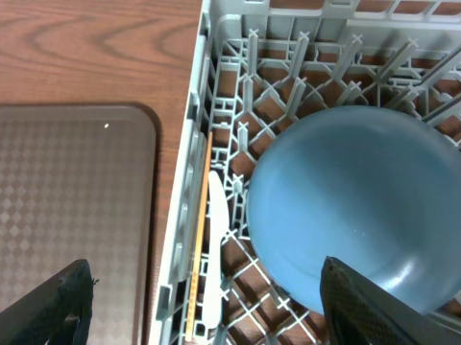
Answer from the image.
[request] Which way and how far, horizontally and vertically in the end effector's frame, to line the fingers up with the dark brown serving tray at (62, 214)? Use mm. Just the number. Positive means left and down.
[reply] (189, 146)
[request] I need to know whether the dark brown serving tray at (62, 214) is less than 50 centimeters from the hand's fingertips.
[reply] yes
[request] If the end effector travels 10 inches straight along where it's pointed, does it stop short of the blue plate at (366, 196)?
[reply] no
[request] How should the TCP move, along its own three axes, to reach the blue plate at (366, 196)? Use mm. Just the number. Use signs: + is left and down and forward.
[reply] (-120, 46, 137)
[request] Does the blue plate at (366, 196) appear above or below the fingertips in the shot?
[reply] above
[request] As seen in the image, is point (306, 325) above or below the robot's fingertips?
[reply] below
